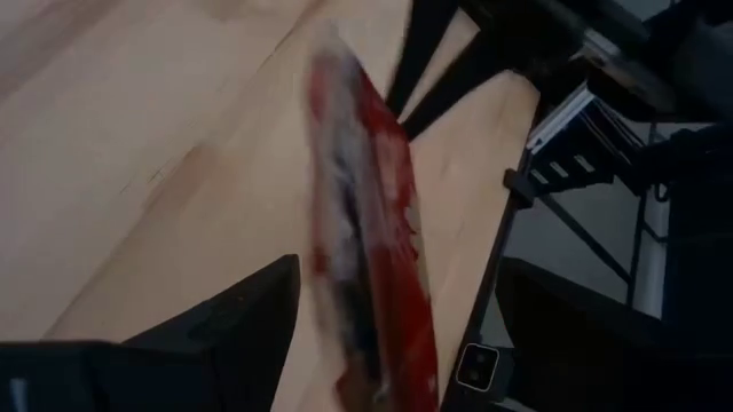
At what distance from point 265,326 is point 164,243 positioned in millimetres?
248

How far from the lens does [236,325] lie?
0.212 feet

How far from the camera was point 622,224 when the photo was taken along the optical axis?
2.343 meters

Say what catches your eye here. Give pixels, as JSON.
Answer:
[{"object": "bag", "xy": [372, 263]}]

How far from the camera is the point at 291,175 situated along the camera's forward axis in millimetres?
346

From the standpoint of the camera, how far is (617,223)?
2.313 m

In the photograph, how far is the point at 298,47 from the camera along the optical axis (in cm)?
37.7

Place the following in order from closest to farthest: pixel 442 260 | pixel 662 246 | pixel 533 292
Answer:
pixel 533 292
pixel 442 260
pixel 662 246

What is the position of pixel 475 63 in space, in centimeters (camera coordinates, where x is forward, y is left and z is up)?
(13.6, -3.9, 5.4)

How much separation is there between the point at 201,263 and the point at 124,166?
0.093 metres

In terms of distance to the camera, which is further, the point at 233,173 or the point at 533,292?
the point at 233,173

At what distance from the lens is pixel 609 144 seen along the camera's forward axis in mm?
619

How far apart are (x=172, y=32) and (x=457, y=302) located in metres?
0.389

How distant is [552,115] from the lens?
53.5 cm

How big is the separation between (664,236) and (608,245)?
2.199 feet

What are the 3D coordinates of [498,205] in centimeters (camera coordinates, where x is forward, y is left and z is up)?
(48.4, -16.9, 0.6)

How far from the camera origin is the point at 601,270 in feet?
7.020

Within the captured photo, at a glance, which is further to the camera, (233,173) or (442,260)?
(442,260)
